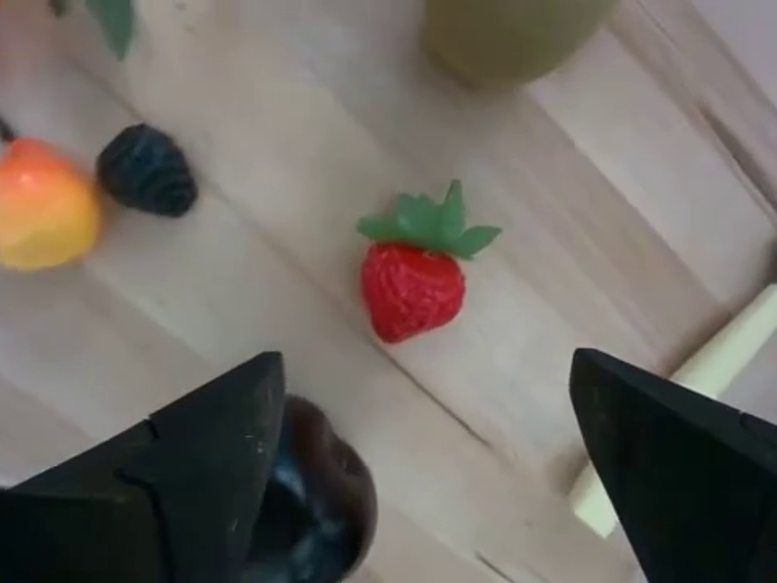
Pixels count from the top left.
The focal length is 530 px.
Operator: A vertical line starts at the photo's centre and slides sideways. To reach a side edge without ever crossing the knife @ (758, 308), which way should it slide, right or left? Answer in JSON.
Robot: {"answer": "left"}
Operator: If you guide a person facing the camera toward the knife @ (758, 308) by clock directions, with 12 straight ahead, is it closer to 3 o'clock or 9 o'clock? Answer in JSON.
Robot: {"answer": "9 o'clock"}
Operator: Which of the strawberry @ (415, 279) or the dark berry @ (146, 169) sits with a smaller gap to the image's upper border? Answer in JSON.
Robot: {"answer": "the dark berry"}
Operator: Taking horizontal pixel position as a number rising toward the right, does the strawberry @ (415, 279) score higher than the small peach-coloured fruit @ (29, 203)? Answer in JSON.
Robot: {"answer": "yes"}
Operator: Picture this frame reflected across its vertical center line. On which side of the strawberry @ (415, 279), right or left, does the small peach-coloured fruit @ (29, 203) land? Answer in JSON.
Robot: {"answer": "right"}
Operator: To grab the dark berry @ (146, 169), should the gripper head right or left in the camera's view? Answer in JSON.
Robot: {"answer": "left"}
